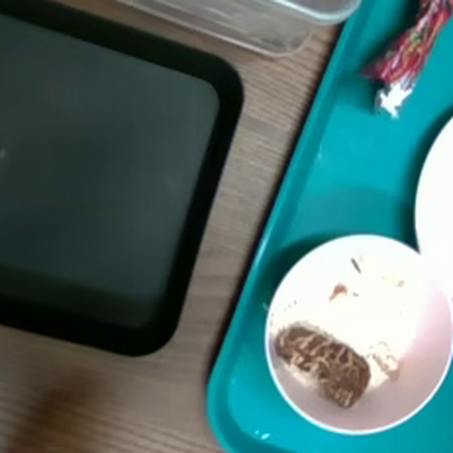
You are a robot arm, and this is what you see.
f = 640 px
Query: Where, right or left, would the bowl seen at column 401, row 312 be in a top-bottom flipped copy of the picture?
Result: Right
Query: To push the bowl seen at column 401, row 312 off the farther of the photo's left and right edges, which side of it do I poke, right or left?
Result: Right
